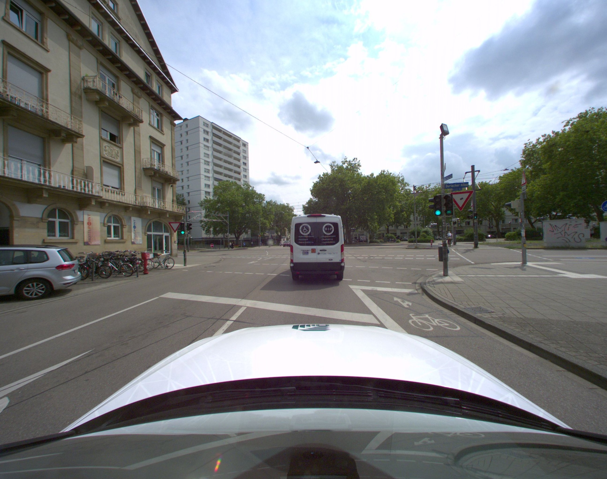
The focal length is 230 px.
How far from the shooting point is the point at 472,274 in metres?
8.72

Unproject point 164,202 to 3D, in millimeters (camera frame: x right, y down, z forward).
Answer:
(-14533, -3537, 22968)

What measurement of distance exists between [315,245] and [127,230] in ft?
58.9

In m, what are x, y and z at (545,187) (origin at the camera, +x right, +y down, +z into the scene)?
(41.09, -8.69, 39.34)

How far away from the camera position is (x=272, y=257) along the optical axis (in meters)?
21.1

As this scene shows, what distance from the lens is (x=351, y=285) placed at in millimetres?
7621

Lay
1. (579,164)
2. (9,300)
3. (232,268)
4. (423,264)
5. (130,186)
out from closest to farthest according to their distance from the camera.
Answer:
1. (9,300)
2. (423,264)
3. (232,268)
4. (130,186)
5. (579,164)

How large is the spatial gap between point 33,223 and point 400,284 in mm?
18285

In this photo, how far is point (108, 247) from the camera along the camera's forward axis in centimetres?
1648

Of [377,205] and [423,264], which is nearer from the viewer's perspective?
[423,264]

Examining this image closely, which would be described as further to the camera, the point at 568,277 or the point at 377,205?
the point at 377,205

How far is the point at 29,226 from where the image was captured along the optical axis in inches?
466

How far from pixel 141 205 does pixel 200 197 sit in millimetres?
64963

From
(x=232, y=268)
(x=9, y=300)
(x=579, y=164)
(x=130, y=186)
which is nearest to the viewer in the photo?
(x=9, y=300)

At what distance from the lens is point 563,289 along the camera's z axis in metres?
5.52

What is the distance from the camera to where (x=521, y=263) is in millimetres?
11047

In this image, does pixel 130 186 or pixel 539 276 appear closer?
pixel 539 276

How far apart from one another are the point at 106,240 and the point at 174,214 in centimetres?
759

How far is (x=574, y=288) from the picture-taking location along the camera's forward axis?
5.62 meters

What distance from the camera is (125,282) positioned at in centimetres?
986

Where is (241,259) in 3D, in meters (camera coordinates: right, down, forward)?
(-6.19, 1.94, 21.07)

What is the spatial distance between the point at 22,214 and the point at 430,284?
62.6 ft

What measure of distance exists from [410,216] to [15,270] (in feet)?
277
